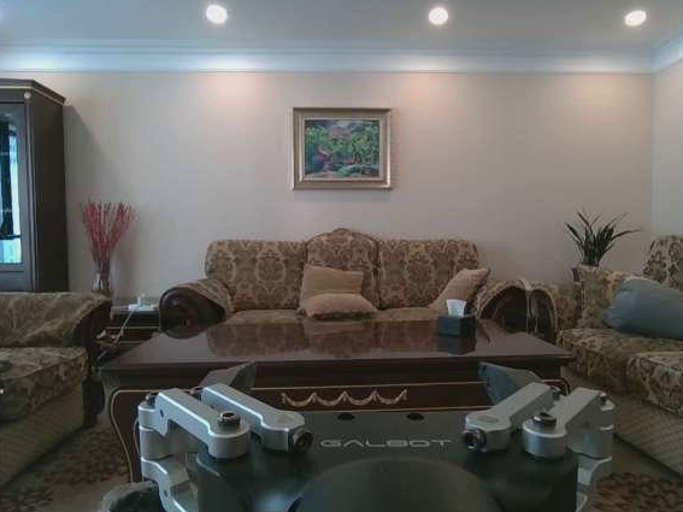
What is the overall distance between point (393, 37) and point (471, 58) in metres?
0.676

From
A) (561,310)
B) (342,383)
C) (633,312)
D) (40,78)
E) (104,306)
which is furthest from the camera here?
(40,78)

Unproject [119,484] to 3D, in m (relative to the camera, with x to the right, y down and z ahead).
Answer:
(-0.848, 0.877, 1.785)

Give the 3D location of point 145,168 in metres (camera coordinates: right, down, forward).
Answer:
(-1.577, -0.707, 3.805)

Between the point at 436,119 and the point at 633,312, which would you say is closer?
the point at 633,312

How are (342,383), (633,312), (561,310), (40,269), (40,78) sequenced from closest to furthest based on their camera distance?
(342,383), (633,312), (561,310), (40,269), (40,78)

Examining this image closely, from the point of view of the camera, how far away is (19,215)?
3.359 metres

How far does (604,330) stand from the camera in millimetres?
2378

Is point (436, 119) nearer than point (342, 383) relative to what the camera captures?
No

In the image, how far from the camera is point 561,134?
3.911 m

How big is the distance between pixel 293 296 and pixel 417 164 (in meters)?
1.484

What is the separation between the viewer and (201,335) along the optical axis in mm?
2186

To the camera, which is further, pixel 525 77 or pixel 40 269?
pixel 525 77

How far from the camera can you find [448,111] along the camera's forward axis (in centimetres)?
387.4

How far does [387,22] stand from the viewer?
11.549 feet

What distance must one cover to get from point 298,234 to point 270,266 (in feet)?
1.484

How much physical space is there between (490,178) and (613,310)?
1.835 meters

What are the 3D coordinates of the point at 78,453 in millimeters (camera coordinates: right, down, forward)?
(-1179, 888, 2096)

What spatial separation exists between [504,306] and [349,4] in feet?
7.539

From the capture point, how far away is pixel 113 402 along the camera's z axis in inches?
63.19

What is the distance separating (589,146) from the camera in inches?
154.40

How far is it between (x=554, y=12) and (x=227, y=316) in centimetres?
312.4

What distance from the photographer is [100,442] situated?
7.260 feet
